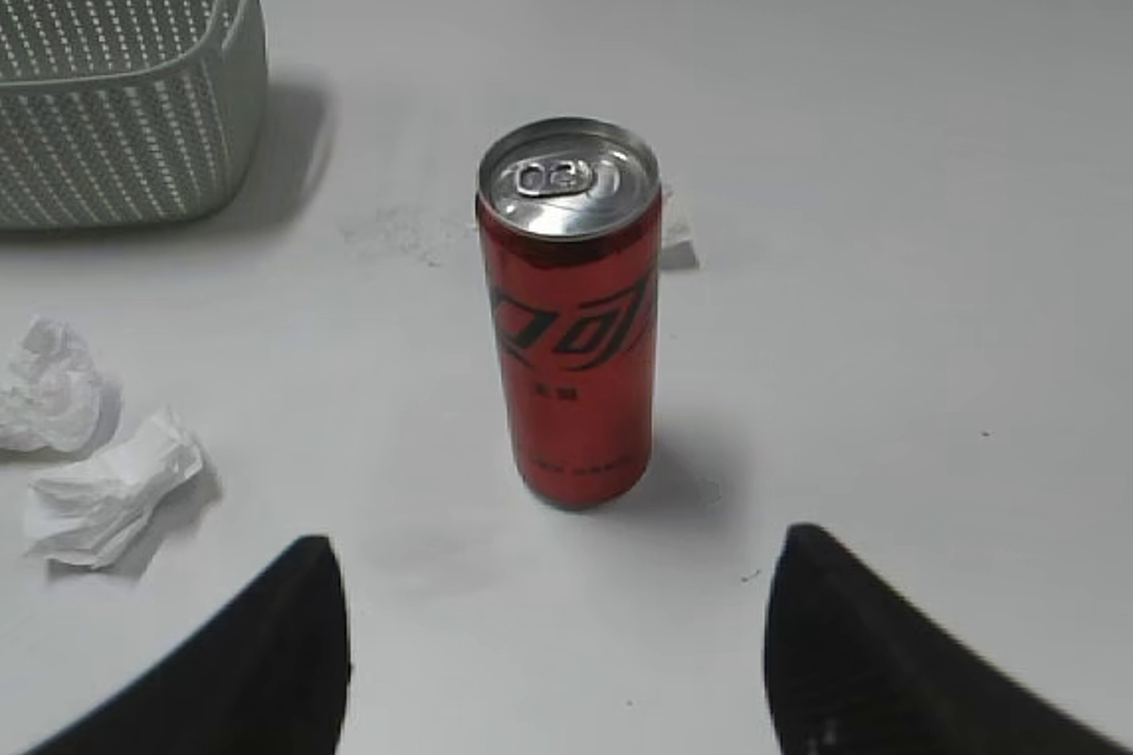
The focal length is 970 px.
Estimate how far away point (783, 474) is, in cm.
38.8
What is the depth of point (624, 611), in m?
0.35
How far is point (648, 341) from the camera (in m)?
0.32
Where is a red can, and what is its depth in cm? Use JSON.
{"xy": [569, 207], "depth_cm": 27.6}
